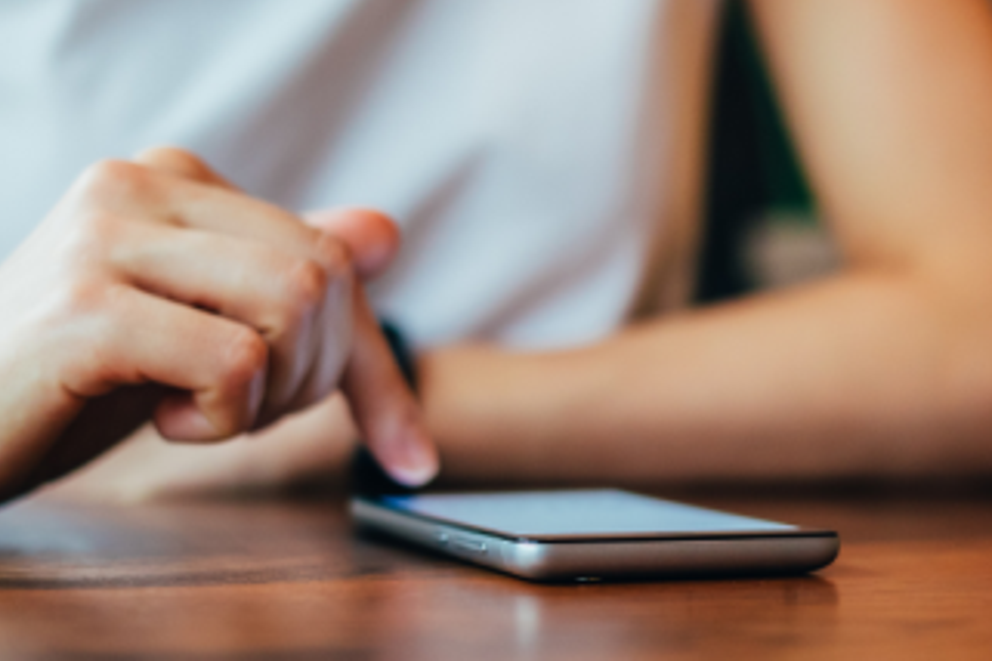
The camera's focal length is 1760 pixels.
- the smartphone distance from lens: 37.3 cm.
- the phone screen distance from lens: 41.1 cm.
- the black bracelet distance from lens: 55.1 cm.
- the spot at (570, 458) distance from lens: 62.2 cm.
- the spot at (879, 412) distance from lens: 63.3 cm.
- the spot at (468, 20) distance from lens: 71.1 cm.
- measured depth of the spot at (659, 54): 72.6 cm.
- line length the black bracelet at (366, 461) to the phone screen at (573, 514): 15.4 cm.
